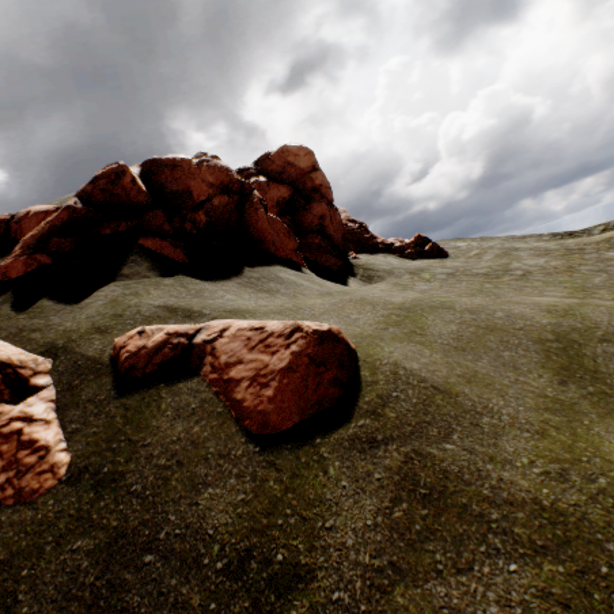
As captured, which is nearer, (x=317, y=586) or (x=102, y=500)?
(x=317, y=586)

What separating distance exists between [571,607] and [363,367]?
404 centimetres

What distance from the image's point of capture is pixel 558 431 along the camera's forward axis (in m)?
7.22

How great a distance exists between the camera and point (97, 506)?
247 inches

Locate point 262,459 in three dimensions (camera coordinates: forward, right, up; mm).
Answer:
(6448, -669, -2192)

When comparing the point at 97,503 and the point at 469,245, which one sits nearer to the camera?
the point at 97,503

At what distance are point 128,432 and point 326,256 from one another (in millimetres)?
17871

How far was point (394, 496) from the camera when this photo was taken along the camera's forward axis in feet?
18.9

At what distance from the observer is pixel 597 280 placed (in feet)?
67.8

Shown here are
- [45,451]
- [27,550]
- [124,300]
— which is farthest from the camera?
[124,300]

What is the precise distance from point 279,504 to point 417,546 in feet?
5.60

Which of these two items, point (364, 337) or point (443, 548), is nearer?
point (443, 548)

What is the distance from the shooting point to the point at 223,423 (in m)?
7.07

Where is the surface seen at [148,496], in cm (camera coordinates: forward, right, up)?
(622, -227, -267)

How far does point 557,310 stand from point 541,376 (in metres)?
4.22

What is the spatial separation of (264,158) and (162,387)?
22.4m

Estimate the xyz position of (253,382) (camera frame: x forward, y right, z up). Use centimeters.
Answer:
(743, -94, -126)

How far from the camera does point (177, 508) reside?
236 inches

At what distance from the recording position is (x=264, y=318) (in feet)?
34.5

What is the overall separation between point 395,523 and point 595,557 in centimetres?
210

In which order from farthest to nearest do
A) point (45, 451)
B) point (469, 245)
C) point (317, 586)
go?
point (469, 245)
point (45, 451)
point (317, 586)

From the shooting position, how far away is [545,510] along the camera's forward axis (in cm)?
572

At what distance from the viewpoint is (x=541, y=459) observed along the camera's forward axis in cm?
651
